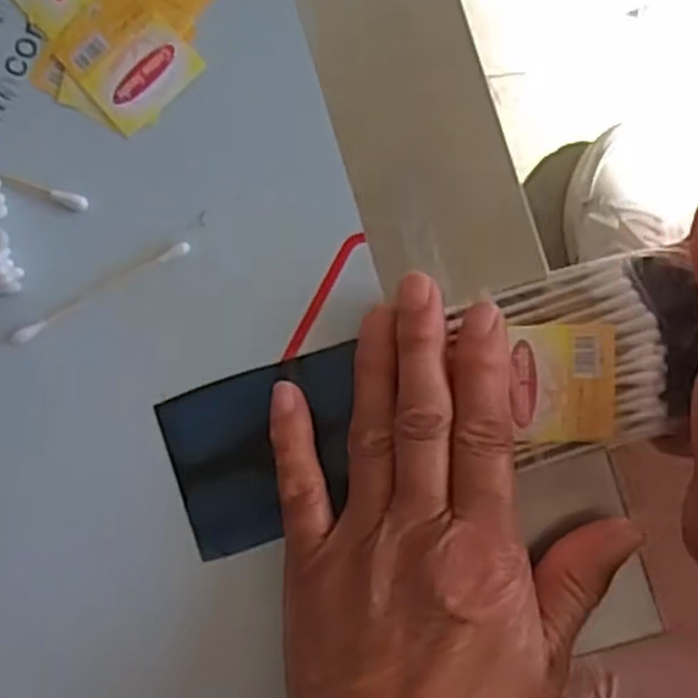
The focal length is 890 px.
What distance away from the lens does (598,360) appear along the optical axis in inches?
11.65

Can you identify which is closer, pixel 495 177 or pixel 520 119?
pixel 495 177

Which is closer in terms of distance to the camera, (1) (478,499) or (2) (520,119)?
(1) (478,499)

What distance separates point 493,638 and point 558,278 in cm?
12.3

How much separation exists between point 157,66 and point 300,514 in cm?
17.1

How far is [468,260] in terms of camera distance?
1.033 ft

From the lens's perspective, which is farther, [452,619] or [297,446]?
[297,446]

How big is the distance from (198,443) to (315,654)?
8.7cm

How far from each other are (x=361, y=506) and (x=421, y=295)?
0.07 m

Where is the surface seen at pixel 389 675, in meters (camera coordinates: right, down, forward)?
(0.012, 0.098, 0.263)

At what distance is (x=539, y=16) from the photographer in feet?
2.59

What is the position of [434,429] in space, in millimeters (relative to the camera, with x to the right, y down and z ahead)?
(27, 26, 285)

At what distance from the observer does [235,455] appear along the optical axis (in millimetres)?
320

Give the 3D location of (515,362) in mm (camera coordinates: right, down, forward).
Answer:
(56, 5, 300)

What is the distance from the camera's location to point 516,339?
304 millimetres

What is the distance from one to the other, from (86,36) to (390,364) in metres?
0.17

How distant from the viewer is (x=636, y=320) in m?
0.30

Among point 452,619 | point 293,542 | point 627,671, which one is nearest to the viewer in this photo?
point 452,619

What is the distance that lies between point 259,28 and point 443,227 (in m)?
0.10

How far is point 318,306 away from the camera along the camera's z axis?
31.9cm

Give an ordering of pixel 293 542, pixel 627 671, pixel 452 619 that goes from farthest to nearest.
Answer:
pixel 627 671
pixel 293 542
pixel 452 619

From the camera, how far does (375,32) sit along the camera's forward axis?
0.32m

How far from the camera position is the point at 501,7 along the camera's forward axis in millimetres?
790
